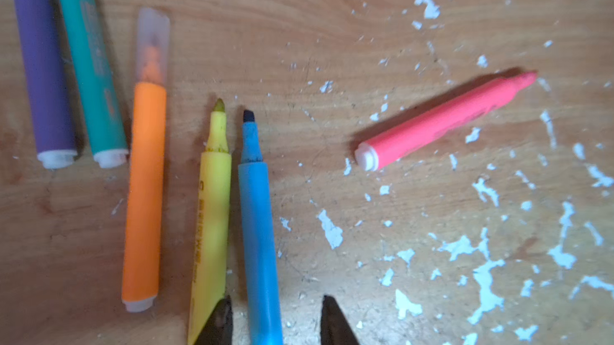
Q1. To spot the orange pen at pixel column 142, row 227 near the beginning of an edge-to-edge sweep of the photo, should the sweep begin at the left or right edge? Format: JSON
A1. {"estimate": "left"}

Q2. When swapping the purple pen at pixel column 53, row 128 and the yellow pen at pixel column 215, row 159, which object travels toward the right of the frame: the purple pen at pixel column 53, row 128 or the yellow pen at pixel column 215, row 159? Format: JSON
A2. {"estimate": "the purple pen"}

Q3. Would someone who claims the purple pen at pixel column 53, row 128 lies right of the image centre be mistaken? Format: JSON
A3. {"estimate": "yes"}

